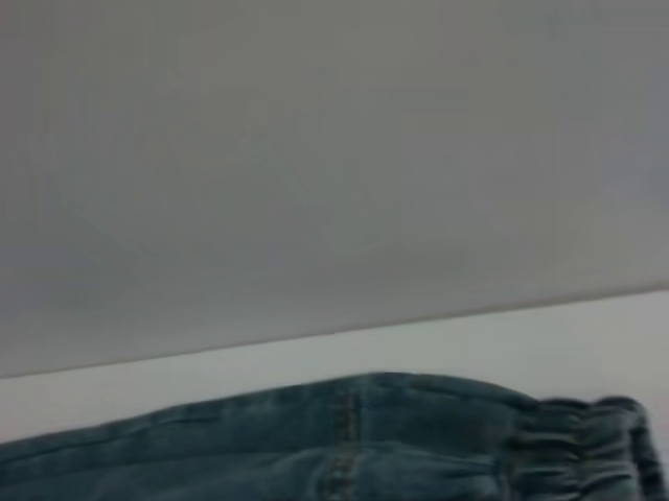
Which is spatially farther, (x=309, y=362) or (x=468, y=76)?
(x=309, y=362)

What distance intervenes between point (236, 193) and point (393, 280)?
3.79 inches

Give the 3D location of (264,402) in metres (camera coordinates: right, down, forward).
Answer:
(-0.042, 0.083, 0.348)

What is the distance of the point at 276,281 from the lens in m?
0.353

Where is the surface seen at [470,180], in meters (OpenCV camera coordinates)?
(0.060, -0.033, 0.292)

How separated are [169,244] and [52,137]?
78mm

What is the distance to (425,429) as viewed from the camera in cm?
29.5

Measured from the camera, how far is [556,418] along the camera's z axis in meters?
0.264

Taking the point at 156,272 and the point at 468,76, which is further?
the point at 156,272

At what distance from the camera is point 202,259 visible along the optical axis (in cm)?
34.7

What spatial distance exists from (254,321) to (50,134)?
0.152 metres

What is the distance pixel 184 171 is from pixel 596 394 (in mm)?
216

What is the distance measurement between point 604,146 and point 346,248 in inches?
5.16

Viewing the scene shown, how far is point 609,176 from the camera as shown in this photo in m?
0.284

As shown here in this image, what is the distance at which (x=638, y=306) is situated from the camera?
0.316m

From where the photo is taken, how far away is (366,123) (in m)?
0.276

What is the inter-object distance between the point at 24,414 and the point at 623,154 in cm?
38.1

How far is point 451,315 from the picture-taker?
354 mm

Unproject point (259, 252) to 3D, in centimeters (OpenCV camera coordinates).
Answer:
(-4.4, 0.0, 33.8)

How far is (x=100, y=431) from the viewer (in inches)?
14.76

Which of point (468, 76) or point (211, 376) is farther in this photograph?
point (211, 376)
